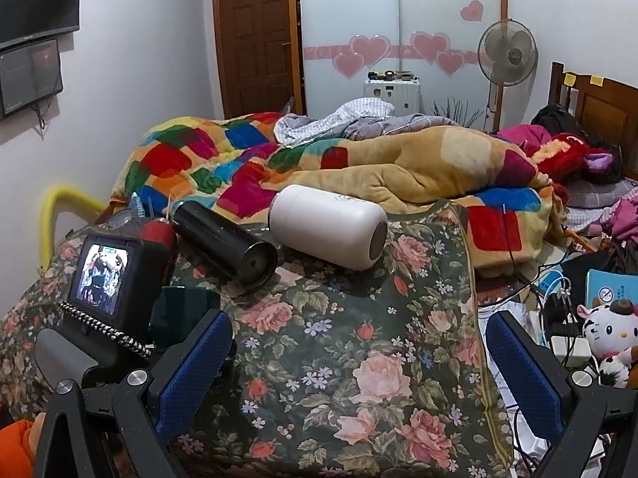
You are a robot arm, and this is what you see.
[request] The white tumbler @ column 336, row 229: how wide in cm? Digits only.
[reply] 7.9
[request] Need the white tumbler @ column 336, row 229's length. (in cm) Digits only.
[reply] 14.7
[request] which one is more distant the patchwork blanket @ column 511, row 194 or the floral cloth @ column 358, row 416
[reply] patchwork blanket
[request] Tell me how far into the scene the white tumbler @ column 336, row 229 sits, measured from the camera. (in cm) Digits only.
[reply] 33.5
